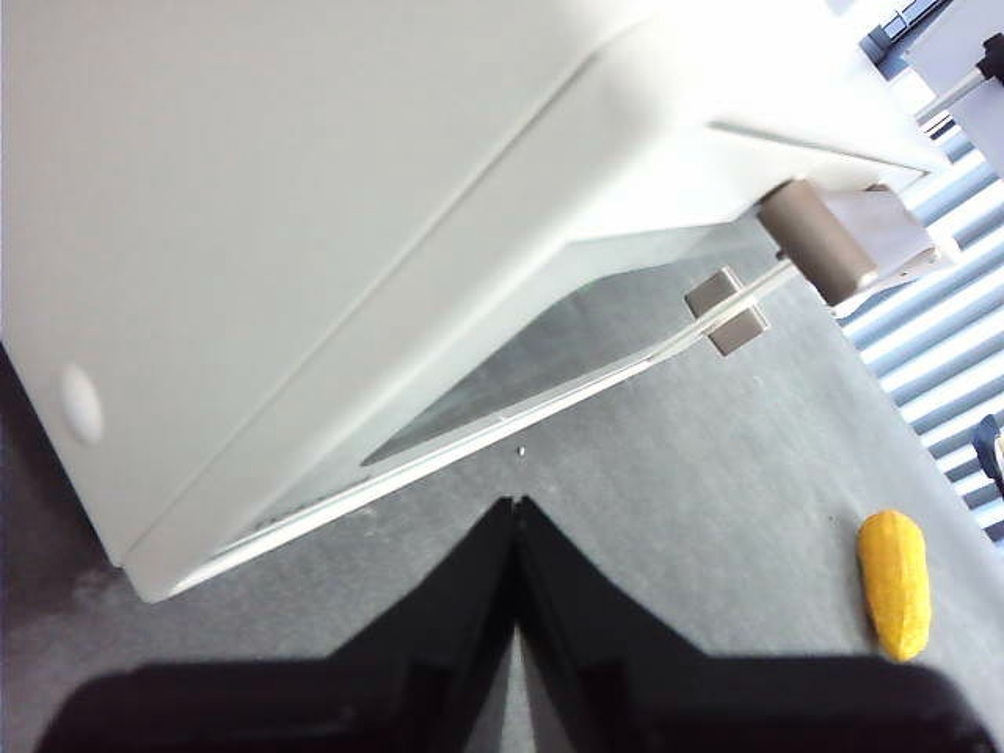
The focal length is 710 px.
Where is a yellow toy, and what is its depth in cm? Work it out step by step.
Pixel: (894, 585)
Endpoints: (864, 589), (929, 581)
Size in the image = sqrt((929 - 864)**2 + (589 - 581)**2) = 65 px
Physical size ~ 4.4 cm
Distance from the camera = focal length * physical size / size in the image = 710 * 4.4 / 65 = 48.1 cm
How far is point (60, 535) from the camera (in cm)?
20.1
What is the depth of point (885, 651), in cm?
48.6
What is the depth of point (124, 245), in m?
0.15
